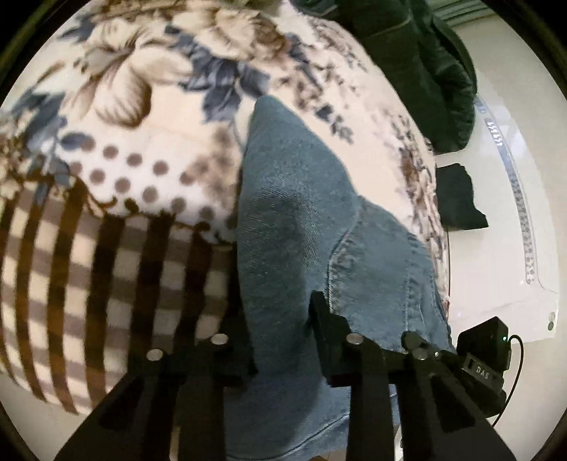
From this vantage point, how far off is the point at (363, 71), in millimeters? Close to 409 millimeters.
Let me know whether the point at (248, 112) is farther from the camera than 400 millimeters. No.
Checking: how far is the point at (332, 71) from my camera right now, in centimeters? I'd say 30.6 centimeters.
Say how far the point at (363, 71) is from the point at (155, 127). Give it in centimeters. Approximately 53.6 centimeters.
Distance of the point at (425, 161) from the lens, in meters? The point at (425, 161) sits about 0.563 meters away.
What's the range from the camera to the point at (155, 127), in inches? About 5.0 inches.
